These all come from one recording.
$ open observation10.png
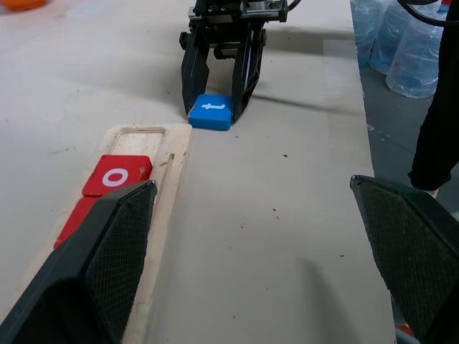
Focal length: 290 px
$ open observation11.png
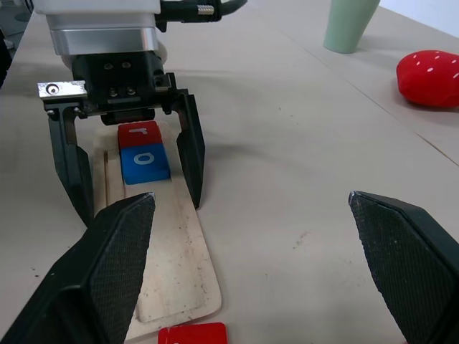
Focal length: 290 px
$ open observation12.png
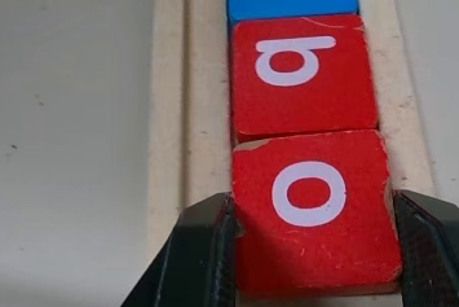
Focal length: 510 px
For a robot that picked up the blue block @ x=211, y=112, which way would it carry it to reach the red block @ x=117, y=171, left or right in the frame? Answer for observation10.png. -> Left
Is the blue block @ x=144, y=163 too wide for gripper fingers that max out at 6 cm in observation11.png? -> No
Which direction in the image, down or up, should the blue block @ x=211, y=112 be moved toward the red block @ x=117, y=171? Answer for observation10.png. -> Down
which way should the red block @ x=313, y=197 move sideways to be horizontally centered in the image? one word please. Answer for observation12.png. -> Left
